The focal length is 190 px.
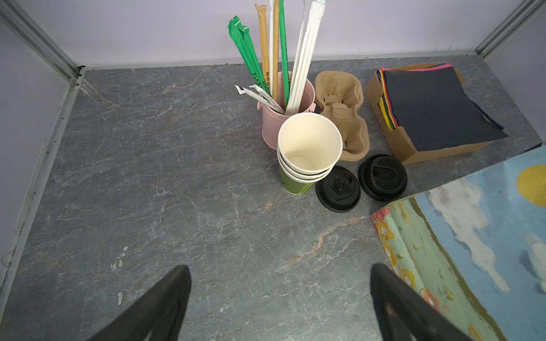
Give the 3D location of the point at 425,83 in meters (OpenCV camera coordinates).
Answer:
(0.346, -0.184, 0.445)

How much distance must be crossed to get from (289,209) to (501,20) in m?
0.803

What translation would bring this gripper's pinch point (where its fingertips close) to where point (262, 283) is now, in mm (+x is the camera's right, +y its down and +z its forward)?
(-23, 129, 227)

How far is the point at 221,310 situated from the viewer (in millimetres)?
304

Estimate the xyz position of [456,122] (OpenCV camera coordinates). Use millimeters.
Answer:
(389, -93, 413)

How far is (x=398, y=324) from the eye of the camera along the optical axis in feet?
0.257

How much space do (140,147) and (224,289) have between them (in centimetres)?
31.5

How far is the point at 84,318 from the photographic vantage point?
29.1 cm

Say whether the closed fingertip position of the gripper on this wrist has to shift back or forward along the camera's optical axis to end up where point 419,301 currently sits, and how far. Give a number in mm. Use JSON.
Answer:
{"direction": "back", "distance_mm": 25}

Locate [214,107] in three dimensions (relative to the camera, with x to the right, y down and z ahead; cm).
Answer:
(-14.5, -13.3, 45.2)

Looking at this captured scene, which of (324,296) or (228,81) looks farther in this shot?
(228,81)

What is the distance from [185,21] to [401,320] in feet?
1.919

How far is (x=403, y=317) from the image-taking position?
0.071m

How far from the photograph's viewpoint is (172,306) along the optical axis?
0.267ft

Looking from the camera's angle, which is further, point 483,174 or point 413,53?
point 413,53

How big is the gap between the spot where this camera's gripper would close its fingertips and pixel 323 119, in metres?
0.227

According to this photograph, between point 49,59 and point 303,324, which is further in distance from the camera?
point 49,59

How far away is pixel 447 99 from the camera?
1.441 ft

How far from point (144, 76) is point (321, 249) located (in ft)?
1.817

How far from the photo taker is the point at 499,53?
0.585 metres

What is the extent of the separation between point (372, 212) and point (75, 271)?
0.528 m

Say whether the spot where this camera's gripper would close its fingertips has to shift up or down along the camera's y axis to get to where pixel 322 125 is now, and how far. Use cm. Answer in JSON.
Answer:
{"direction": "up", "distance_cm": 10.9}

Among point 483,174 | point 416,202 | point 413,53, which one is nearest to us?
point 483,174

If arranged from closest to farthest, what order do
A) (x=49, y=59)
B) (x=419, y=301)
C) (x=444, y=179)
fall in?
(x=419, y=301)
(x=444, y=179)
(x=49, y=59)

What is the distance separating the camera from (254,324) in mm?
299

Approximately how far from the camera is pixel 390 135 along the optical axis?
0.428m

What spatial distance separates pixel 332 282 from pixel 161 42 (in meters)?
0.626
